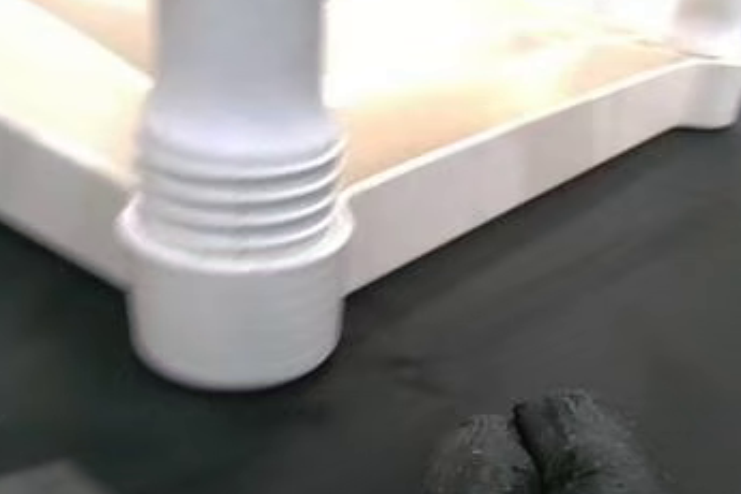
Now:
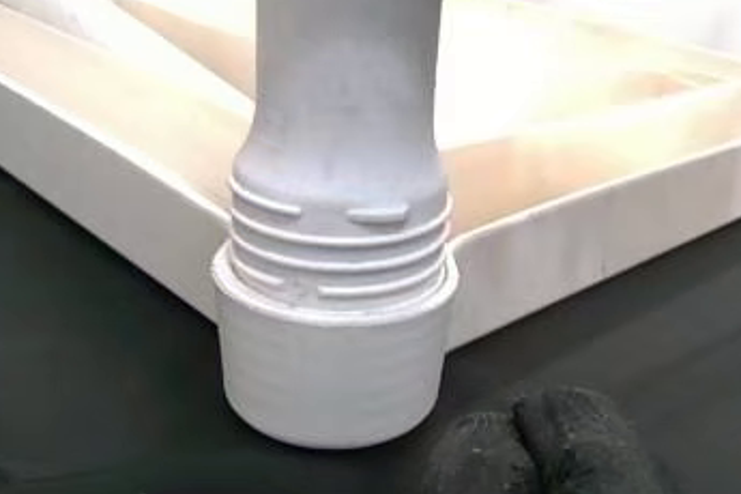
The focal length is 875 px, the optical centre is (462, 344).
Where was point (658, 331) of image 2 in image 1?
[527, 272]
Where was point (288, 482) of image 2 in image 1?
[208, 416]
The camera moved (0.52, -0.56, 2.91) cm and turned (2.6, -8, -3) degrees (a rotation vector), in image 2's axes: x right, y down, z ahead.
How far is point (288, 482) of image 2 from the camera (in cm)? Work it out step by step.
Same point in image 1: (208, 416)
Lens distortion: small
With the camera's turn undone = (208, 416) rotated by (-2.6, 8, 3) degrees = (331, 443)
Parallax in x = 331 - 288 = 43 px
Pixels from centre = 331 - 462 = -131 px
Depth = (focal length * move right - pixels from centre * move ahead) / parallax = (875 * 0.52 - (-131) * 2.91) / 43 = (455 - (-381.21)) / 43 = 836.21 / 43 = 19.4 cm
